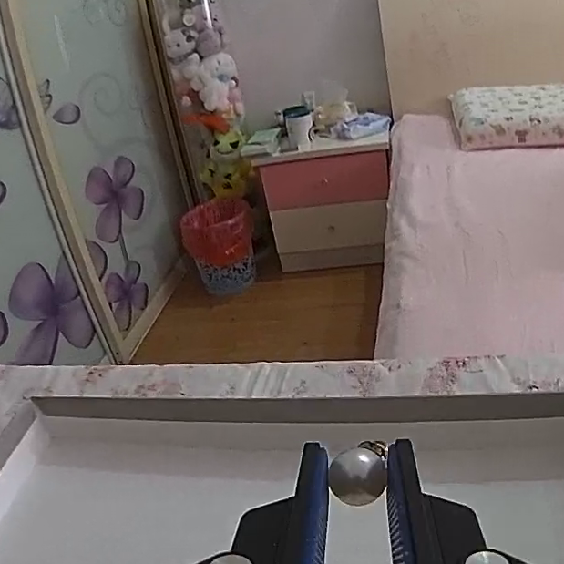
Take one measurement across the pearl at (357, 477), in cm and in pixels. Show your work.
Actual span ~ 1.3 cm
Edges: (352, 448), (363, 505)
Span in the image = sqrt((363 - 352)**2 + (505 - 448)**2) = 58 px
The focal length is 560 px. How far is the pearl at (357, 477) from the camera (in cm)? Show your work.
Distance from the camera = focal length * actual span / span in the image = 560 * 1.3 / 58 = 12.6 cm
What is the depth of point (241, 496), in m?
0.271
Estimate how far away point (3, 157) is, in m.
1.214
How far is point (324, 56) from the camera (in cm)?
199.4
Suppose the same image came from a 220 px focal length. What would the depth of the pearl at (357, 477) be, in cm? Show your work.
Distance from the camera = focal length * actual span / span in the image = 220 * 1.3 / 58 = 4.9 cm
